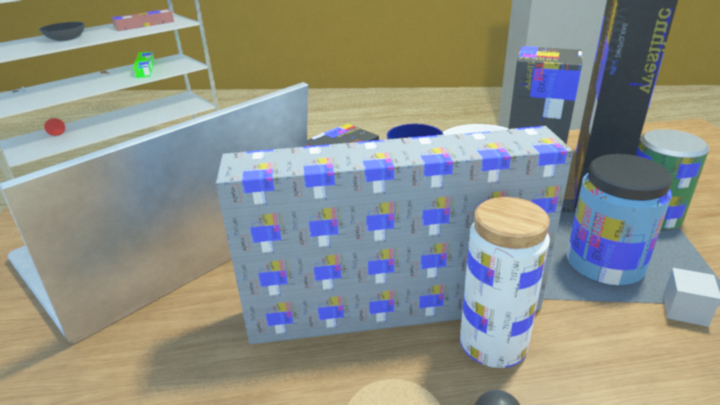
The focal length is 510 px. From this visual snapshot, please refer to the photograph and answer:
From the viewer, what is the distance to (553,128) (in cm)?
62.4

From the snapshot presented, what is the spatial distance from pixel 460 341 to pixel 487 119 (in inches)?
84.90

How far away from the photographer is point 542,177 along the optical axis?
450mm

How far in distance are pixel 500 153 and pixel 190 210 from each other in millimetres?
321

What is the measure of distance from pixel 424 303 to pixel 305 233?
14.7 cm

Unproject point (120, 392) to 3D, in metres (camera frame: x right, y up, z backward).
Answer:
(-0.219, -0.173, -0.467)

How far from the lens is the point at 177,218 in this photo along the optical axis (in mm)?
536

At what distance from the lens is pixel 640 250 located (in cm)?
53.4

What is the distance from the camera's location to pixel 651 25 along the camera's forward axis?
560 millimetres

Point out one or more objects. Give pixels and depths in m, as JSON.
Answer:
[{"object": "cube", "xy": [691, 296], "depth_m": 0.500}, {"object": "jar", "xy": [619, 218], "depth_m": 0.517}, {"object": "laptop", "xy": [138, 212], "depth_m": 0.496}, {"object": "box", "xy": [374, 226], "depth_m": 0.454}]

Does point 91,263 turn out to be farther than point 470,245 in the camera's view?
Yes

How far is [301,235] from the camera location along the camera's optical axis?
45.0 centimetres

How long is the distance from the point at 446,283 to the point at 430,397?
0.11 metres

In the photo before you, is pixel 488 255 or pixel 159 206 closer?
pixel 488 255

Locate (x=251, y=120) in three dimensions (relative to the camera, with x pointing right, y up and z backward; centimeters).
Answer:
(-11.5, 8.7, -54.4)

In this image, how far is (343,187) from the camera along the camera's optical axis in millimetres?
430

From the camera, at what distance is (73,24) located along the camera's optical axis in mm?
1669

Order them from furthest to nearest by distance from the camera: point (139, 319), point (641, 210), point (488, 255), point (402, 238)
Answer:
point (139, 319)
point (641, 210)
point (402, 238)
point (488, 255)
